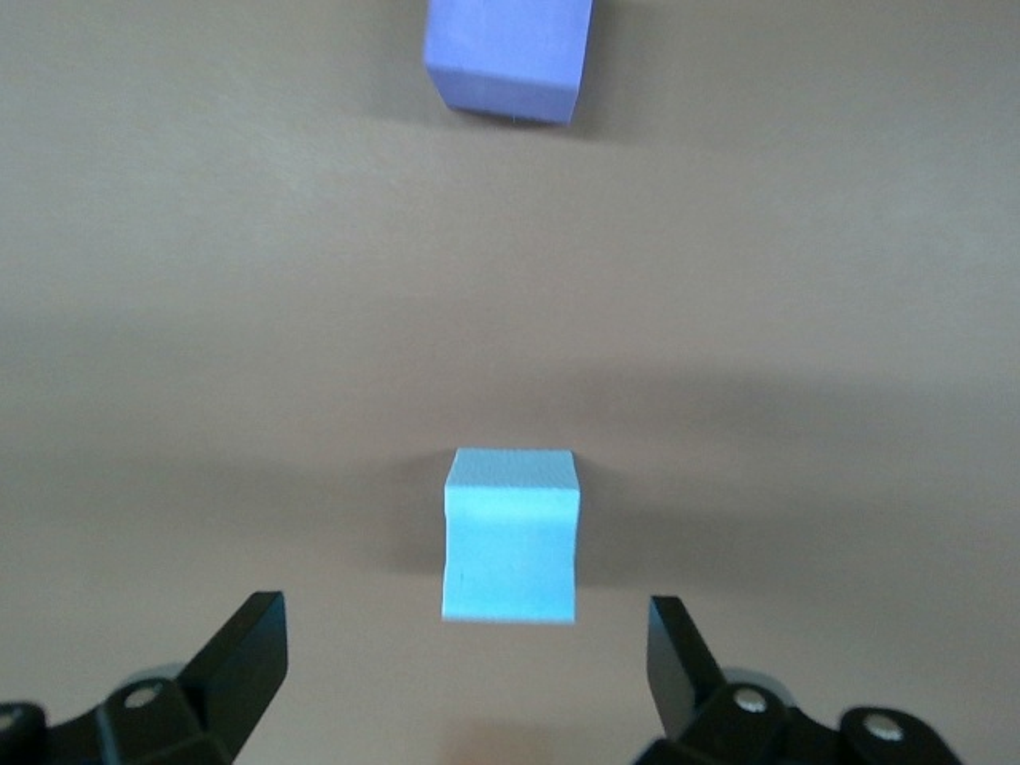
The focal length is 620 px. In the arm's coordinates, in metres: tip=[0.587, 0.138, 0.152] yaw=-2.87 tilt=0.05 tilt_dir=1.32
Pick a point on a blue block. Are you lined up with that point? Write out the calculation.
Blue block: pixel (512, 498)
Where the gripper would land: (493, 479)
Error right in the image ≈ 0.009 m
Error up in the image ≈ -0.006 m
Image right, in the arm's axes = (cos(yaw), sin(yaw)) = (cos(-2.87), sin(-2.87)) = (-0.963, -0.268)
Image up, in the arm's axes = (-sin(yaw), cos(yaw)) = (0.268, -0.963)
Move = error right × image right + error up × image up = 0.009 × (-0.963, -0.268) + (-0.006) × (0.268, -0.963) = (-0.010, 0.003) m
Goal = tip + move = (0.587, 0.138) + (-0.010, 0.003) = (0.577, 0.141) m
Distance to move = √((-0.010)² + 0.003²) = 0.010 m
Lined up (within 0.02 m)? 0.010 < 0.02, so yes
